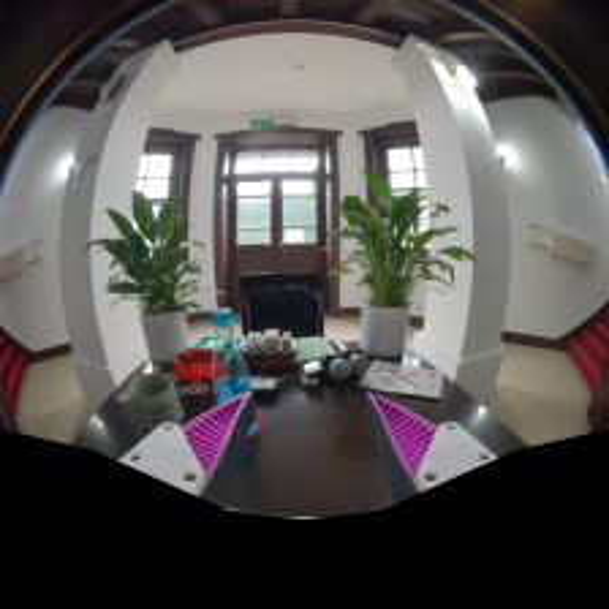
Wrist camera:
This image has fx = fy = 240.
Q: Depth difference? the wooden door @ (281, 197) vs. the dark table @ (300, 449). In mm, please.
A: 3274 mm.
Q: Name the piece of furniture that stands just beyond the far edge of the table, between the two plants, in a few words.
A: a black chair
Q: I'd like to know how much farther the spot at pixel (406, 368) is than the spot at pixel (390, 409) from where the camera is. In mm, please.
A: 467 mm.
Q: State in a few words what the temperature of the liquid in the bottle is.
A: Can't tell from the photo
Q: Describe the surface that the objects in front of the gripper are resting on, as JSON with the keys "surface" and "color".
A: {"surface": "table", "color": "dark brown or black"}
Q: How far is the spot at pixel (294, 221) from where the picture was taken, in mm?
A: 3739 mm.
